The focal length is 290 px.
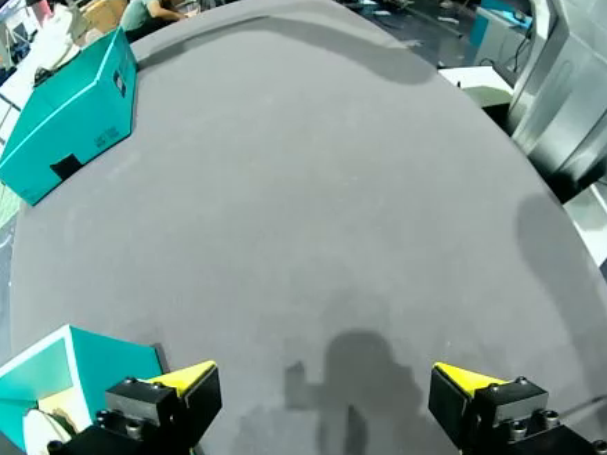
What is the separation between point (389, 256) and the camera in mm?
323

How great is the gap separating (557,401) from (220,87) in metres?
0.74

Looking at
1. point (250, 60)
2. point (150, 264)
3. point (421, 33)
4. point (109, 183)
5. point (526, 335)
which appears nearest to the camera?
point (526, 335)

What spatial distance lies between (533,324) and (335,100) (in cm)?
44.7

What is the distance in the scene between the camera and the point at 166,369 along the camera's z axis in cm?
28.1

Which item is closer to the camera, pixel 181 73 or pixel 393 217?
pixel 393 217

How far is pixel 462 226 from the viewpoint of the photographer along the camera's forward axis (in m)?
0.33

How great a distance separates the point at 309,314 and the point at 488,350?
21.0 cm

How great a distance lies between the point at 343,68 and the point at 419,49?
196.5cm

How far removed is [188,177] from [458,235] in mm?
377

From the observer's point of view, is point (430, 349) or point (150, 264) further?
point (150, 264)

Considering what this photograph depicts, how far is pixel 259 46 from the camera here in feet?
1.91

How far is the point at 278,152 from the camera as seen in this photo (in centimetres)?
40.9

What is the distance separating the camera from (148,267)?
1.122ft

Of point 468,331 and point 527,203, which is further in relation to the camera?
point 527,203

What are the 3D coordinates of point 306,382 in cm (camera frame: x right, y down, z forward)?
(0.0, 15.5, 26.6)

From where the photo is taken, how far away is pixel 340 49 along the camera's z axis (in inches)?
21.70

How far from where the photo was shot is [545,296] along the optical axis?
0.910ft

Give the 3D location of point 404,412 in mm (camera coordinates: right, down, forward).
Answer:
(99, 187, 241)

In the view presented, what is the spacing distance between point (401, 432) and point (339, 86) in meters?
0.52

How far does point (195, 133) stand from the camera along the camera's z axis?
44.9 centimetres

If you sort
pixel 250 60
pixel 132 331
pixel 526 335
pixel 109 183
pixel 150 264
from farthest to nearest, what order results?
pixel 250 60 → pixel 109 183 → pixel 150 264 → pixel 132 331 → pixel 526 335

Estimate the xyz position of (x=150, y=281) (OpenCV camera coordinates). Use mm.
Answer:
(-197, 62, 333)
